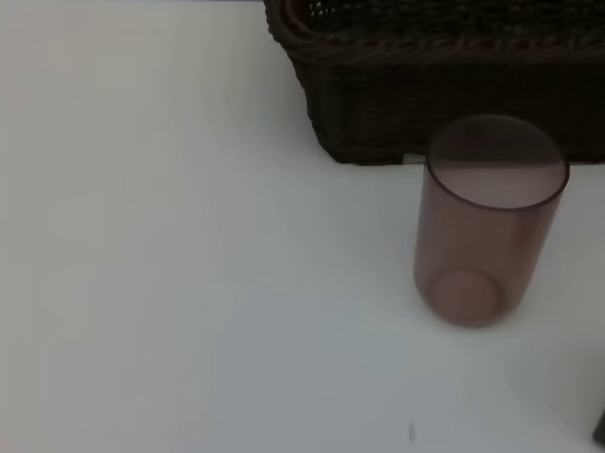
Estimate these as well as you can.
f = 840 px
Operator: In a left-right mirrored copy of this photo, which side shows the cup, left or right?
Robot: Left
Operator: Say someone nudges the cup straight toward the middle of the picture. Would it slide left or right?
Robot: Left
